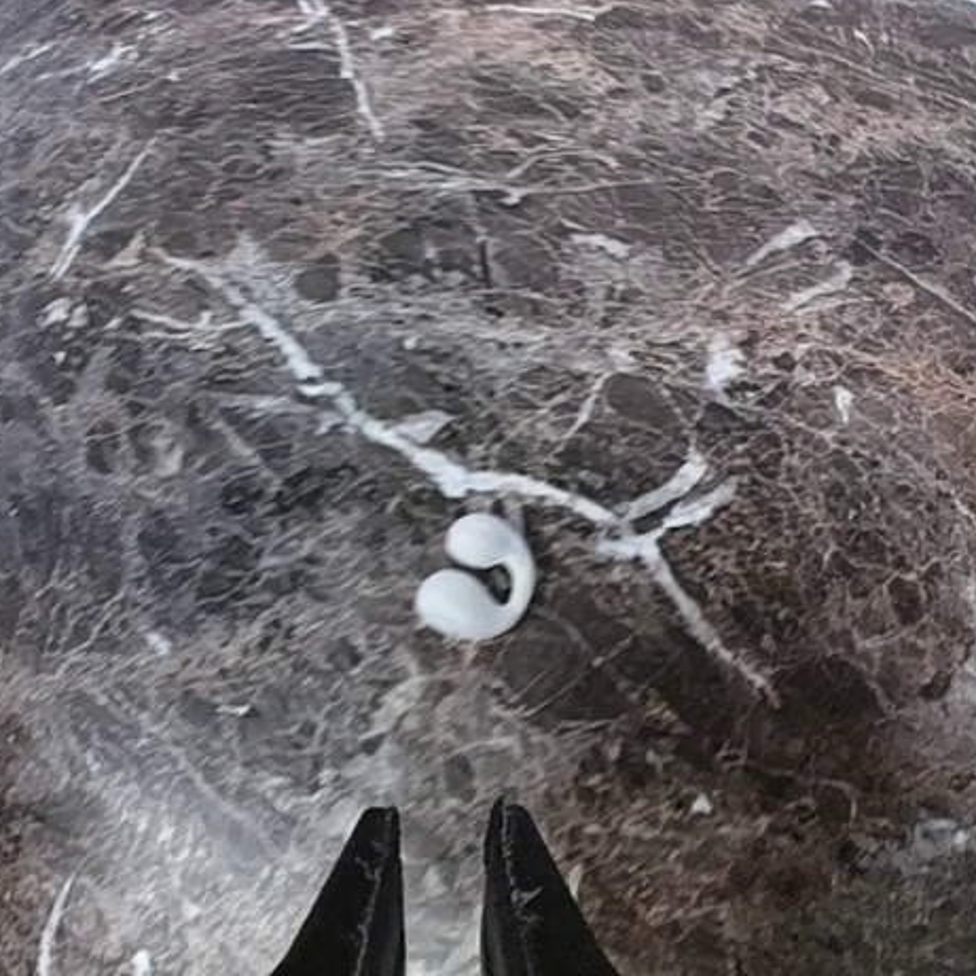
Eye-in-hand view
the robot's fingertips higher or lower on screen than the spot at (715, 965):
higher
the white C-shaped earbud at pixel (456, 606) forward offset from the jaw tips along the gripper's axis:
62mm
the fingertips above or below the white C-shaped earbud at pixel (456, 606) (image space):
below
